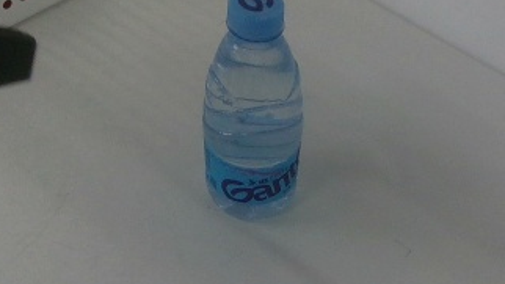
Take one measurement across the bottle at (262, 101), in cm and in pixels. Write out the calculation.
Actual size ≈ 6.0 cm
Endpoints: (204, 101), (301, 101)
Size in the image = 301 - 204 = 97 px
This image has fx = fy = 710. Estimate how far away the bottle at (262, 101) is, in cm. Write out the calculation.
Distance = focal length · actual size / size in the image = 710 · 6.0 / 97 = 43.9 cm
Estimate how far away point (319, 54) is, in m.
0.628
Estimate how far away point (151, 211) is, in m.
0.508
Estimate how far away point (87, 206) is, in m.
0.505
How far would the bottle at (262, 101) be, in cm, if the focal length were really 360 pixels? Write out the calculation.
Distance = focal length · actual size / size in the image = 360 · 6.0 / 97 = 22.3 cm
